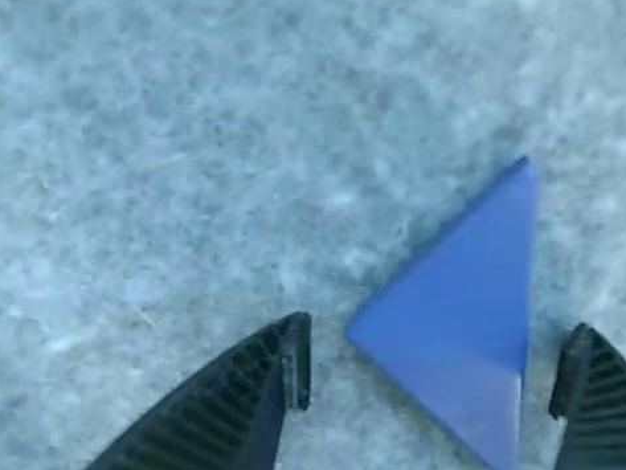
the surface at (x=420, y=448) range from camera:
12.8 cm
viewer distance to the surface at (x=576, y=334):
11.1 cm
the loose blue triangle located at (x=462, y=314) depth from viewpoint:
10.8 cm
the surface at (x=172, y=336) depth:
12.8 cm
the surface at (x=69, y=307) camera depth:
13.0 cm
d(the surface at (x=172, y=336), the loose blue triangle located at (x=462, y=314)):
6.1 cm
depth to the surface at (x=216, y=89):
11.3 cm
